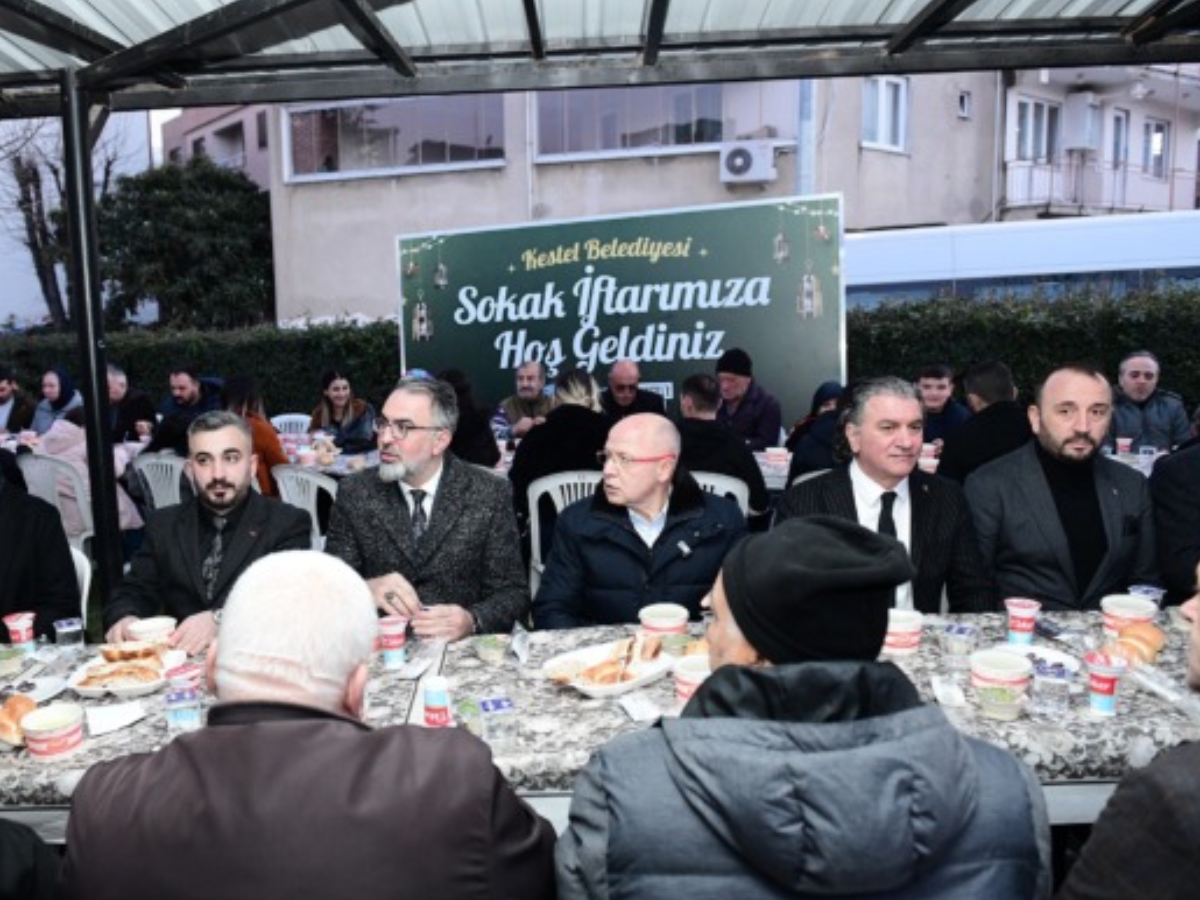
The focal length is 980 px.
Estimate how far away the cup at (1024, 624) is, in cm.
211.6
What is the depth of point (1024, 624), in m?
2.078
